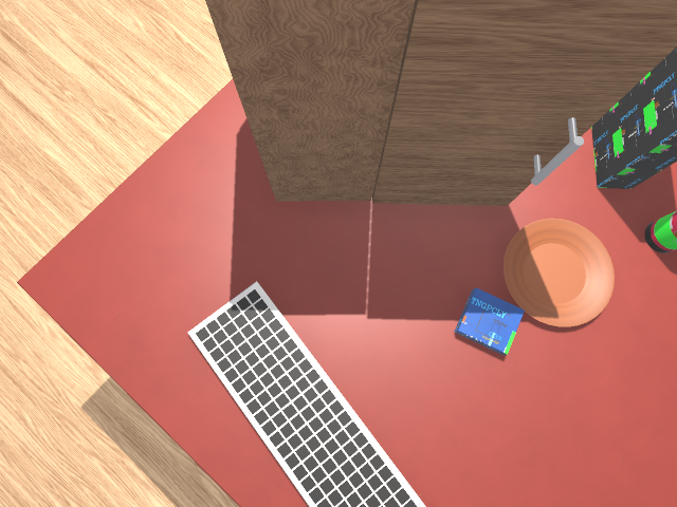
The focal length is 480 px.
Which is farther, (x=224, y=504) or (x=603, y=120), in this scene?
(x=224, y=504)

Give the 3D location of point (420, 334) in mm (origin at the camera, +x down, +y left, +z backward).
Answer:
(126, -128, -748)

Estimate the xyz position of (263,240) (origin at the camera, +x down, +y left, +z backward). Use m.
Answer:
(-0.022, 0.121, -0.781)

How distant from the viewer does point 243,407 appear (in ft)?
2.322

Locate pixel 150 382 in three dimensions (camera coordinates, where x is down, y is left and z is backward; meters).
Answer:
(0.196, 0.285, -0.728)

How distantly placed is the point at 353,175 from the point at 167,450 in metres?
1.025

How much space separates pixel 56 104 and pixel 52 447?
1.053 m

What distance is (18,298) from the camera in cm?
140.9

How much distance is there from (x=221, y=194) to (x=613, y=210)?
65.1 cm

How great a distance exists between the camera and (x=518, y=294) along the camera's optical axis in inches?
29.50

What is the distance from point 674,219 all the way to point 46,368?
1528 millimetres

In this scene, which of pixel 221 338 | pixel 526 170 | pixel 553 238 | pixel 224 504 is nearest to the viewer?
pixel 526 170

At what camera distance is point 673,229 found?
2.369ft

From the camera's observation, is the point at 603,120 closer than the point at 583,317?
No

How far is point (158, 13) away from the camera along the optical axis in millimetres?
1640

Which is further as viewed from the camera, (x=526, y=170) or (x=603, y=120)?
(x=603, y=120)

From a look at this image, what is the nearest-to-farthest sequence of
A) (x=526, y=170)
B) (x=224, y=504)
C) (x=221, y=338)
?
(x=526, y=170)
(x=221, y=338)
(x=224, y=504)

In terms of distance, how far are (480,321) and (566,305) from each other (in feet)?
0.478

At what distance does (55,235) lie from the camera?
1455mm

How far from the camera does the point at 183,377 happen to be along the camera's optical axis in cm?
73.0

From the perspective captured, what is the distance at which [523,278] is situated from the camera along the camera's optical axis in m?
0.764

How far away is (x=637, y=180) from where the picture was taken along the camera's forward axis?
768 millimetres

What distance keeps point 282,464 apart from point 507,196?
52.5cm
